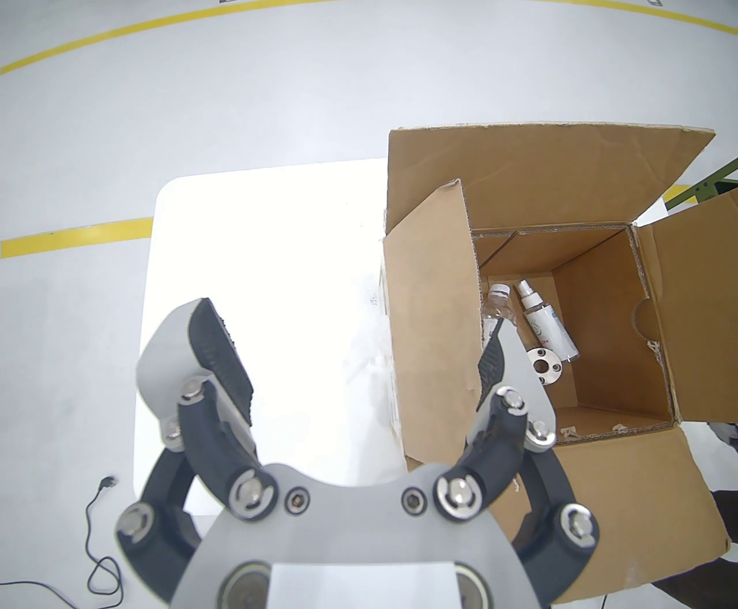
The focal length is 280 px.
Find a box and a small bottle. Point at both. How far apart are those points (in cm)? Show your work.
Box: pixel (542, 203), depth ~ 28.3 cm
Small bottle: pixel (549, 330), depth ~ 40.9 cm
Gap in the image plane ~ 17.4 cm
Depth gap = 40.9 - 28.3 = 12.6 cm
Straight-line distance = sqrt(gap in the image plane**2 + depth gap**2) = sqrt(17.4**2 + 12.6**2) = 21.5 cm
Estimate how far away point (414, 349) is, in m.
0.256
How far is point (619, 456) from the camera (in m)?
0.248
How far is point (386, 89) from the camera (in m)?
1.327
